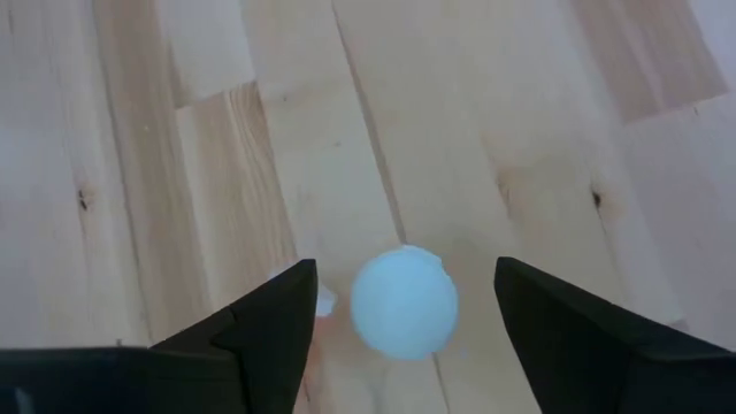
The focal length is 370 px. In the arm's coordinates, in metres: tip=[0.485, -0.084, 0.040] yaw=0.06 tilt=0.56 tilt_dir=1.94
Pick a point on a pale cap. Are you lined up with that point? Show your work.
Pale cap: pixel (401, 301)
Where the gripper would land: (405, 276)
Error right in the picture ~ 0.002 m
Error up in the picture ~ -0.006 m
Picture right, in the arm's axes = (cos(yaw), sin(yaw)) = (cos(0.06), sin(0.06)) = (0.998, 0.060)
Picture up, in the arm's axes = (-sin(yaw), cos(yaw)) = (-0.060, 0.998)
Move = error right * picture right + error up * picture up = 0.002 * (0.998, 0.060) + (-0.006) * (-0.060, 0.998) = (0.002, -0.006) m
Goal = tip + move = (0.485, -0.084) + (0.002, -0.006) = (0.487, -0.090) m
Length of the move = sqrt(0.002**2 + (-0.006)**2) = 0.006 m
Lined up (within 0.02 m)? 0.006 < 0.02, so yes
